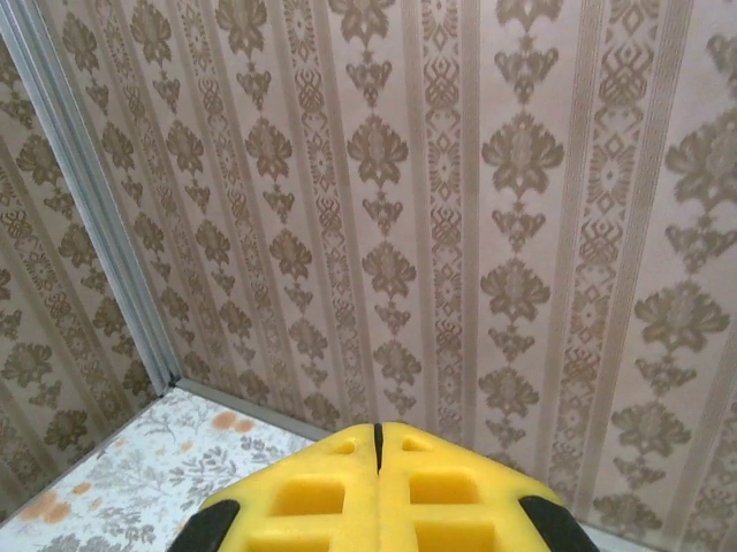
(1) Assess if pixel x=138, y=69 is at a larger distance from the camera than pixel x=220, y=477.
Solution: No
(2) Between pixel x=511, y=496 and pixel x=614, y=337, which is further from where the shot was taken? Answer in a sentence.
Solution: I think pixel x=614, y=337.
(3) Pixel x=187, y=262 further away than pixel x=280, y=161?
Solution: Yes
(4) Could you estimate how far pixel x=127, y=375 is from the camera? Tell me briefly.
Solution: 81.4 centimeters, roughly.
